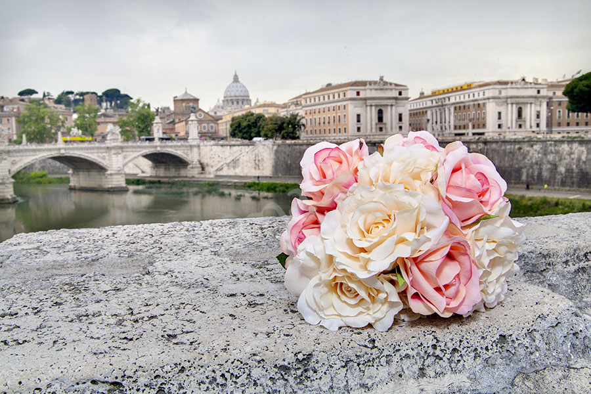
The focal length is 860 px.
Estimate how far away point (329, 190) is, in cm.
87.5
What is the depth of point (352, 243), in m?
0.865
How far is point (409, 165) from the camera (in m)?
0.871
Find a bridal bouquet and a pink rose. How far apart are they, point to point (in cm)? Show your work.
Bridal bouquet: pixel (398, 234), depth ~ 86.3 cm
Pink rose: pixel (469, 185), depth ~ 87.3 cm
Gap in the image plane ~ 8.7 cm
Depth gap = 87.3 - 86.3 = 1.0 cm
Total distance = sqrt(gap in the image plane**2 + depth gap**2) = sqrt(8.7**2 + 1.0**2) = 8.8 cm
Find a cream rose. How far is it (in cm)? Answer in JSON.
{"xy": [381, 227], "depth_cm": 86.4}
